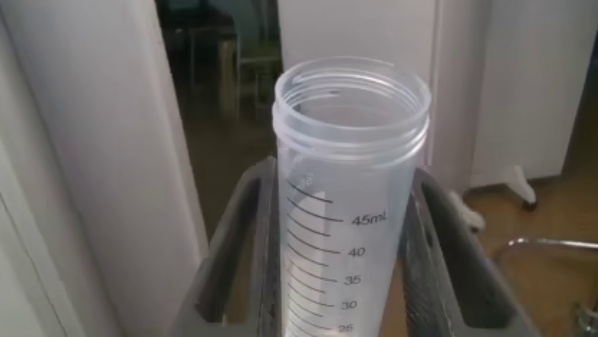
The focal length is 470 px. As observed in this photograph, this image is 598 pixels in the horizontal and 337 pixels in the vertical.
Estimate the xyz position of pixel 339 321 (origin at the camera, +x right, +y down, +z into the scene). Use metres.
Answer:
(0.011, 0.041, 0.124)

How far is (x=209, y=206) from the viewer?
193.2 centimetres

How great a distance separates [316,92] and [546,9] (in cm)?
163.3

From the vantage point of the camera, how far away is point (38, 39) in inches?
31.69

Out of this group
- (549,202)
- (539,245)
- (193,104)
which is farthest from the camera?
(193,104)

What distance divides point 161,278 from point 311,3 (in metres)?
0.73

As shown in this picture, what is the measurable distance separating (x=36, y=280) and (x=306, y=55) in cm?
78.8

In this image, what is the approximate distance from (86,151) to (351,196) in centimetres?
91.8

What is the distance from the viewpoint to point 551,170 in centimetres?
177.5

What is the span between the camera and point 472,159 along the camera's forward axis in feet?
5.60

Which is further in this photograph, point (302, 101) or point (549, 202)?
point (549, 202)

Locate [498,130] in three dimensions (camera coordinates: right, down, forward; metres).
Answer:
(0.708, -0.134, 1.667)

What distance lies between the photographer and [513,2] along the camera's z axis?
145.9 cm

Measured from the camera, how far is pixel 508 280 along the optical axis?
136.0 centimetres

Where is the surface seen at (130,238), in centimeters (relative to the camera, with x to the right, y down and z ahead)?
(-36.6, 15.2, 100.2)

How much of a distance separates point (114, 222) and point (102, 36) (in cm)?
39.7

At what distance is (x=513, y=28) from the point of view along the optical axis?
4.905ft

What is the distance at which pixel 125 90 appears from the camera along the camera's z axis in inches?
32.40

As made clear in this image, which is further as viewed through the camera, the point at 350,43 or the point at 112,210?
the point at 350,43

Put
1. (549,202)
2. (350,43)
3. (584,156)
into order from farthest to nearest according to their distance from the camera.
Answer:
1. (584,156)
2. (549,202)
3. (350,43)

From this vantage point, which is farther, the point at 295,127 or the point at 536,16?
the point at 536,16

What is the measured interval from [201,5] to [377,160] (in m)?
3.12

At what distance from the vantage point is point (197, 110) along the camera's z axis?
2801 millimetres
